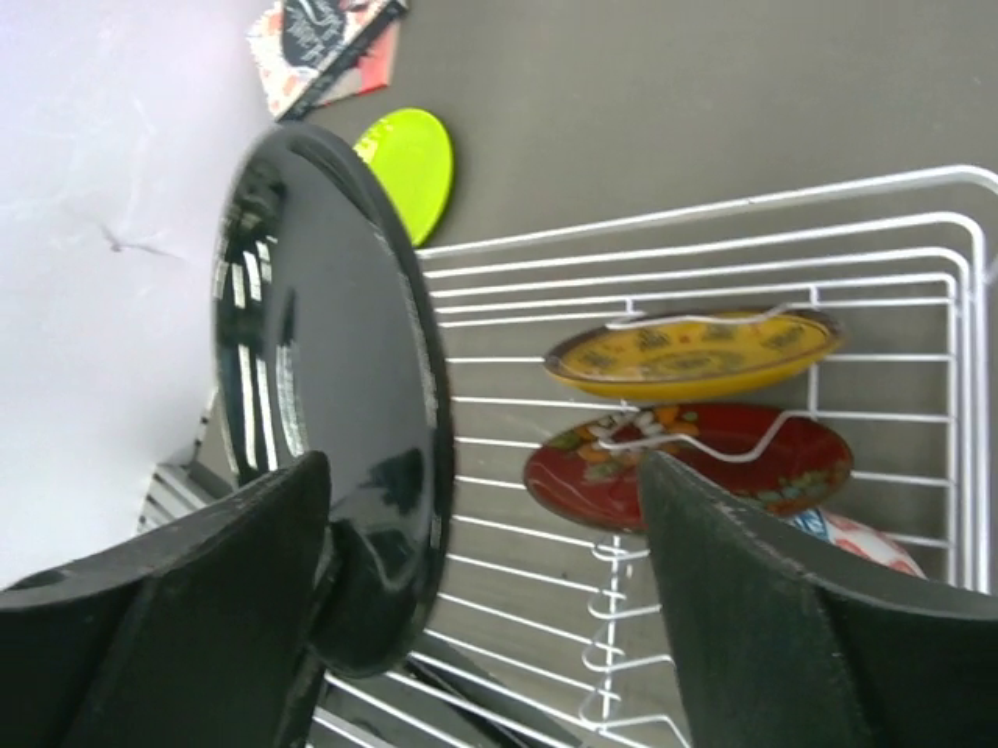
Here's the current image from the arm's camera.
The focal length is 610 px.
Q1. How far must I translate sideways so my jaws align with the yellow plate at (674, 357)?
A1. 10 centimeters to the right

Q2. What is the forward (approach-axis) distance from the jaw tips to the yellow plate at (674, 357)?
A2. around 14 centimeters

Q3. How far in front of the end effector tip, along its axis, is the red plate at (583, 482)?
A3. around 8 centimeters

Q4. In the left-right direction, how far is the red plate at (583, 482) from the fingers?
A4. 5 centimeters to the right

